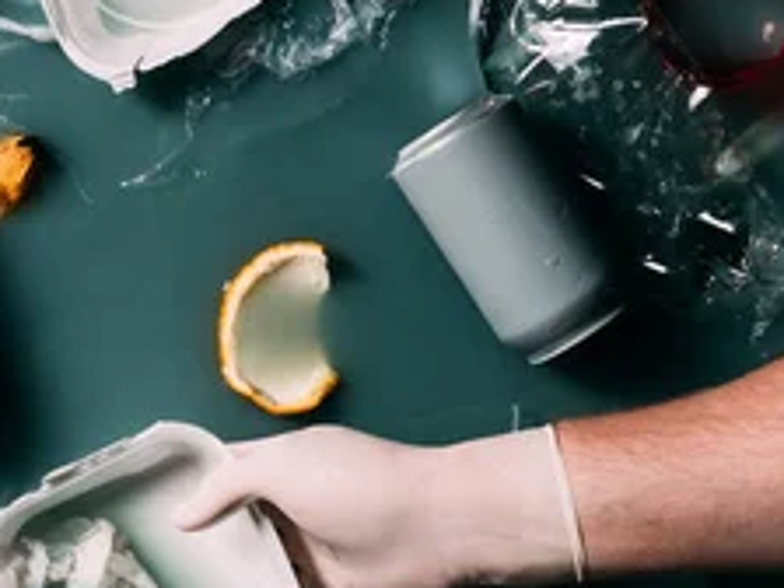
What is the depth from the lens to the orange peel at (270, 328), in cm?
222.1
